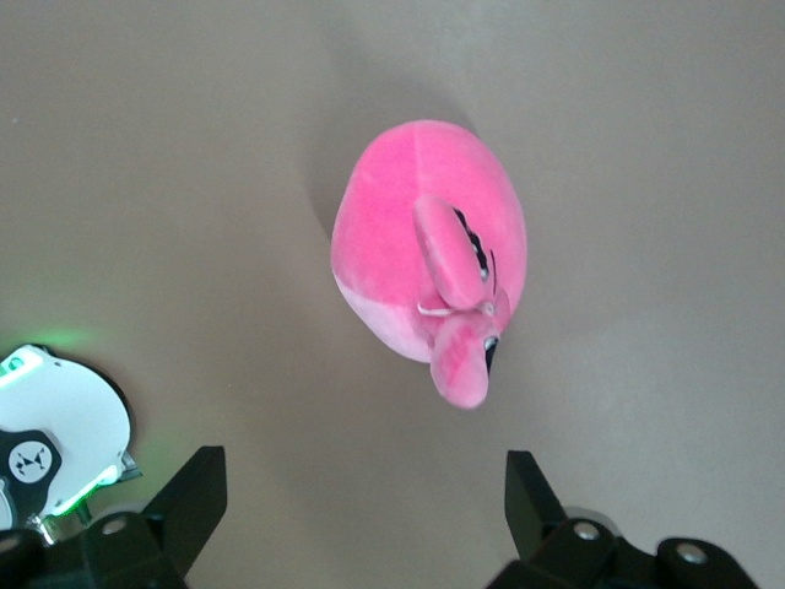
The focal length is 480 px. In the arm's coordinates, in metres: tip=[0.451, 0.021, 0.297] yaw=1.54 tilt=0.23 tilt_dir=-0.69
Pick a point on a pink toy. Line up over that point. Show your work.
Pink toy: pixel (429, 233)
Going straight down, the gripper lands at: (413, 333)
Offset right in the image ≈ 0.015 m
Offset up in the image ≈ 0.071 m
Image right, in the arm's axes = (cos(yaw), sin(yaw)) = (cos(1.54), sin(1.54)) = (0.031, 1.000)
Image up, in the arm's axes = (-sin(yaw), cos(yaw)) = (-1.000, 0.031)
Move = offset right * image right + offset up * image up = 0.015 * (0.031, 1.000) + 0.071 * (-1.000, 0.031) = (-0.071, 0.017) m
Goal = tip + move = (0.451, 0.021) + (-0.071, 0.017) = (0.380, 0.038) m
Length of the move = sqrt((-0.071)^2 + 0.017^2) = 0.073 m
Lined up already (within 0.02 m)? 0.073 >= 0.02, so no
